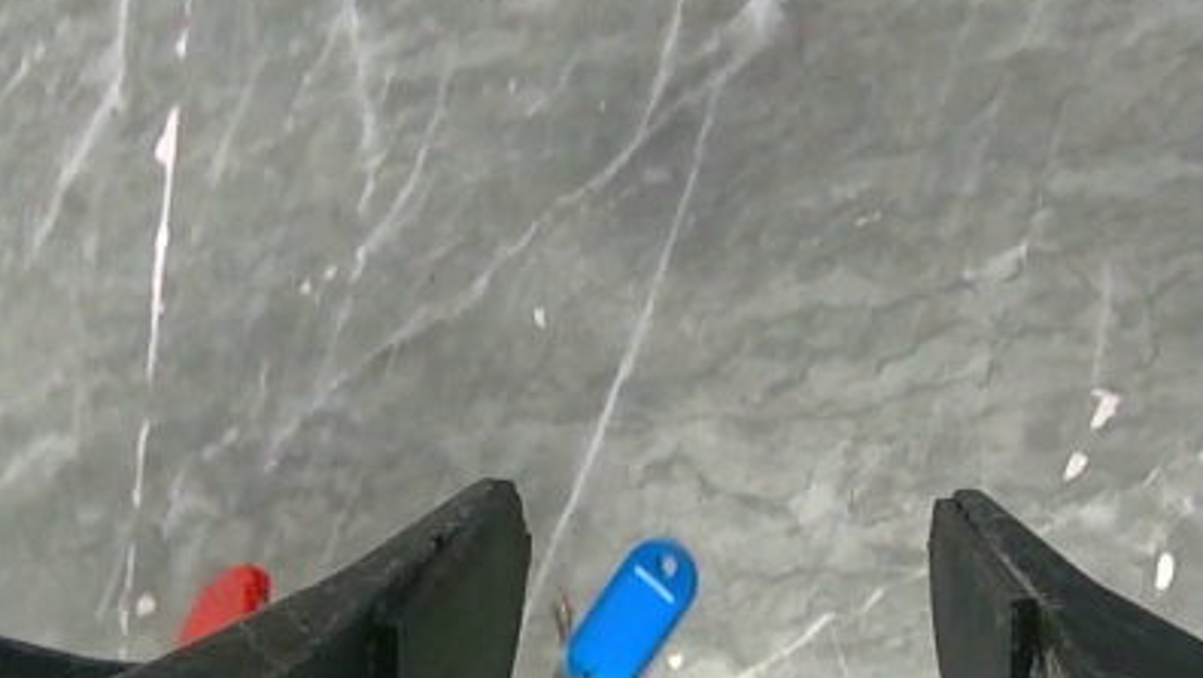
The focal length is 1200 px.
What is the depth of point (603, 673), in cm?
32.5
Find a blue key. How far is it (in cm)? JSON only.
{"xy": [645, 597], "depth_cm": 32.3}
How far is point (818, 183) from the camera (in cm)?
32.5
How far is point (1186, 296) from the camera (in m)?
0.284
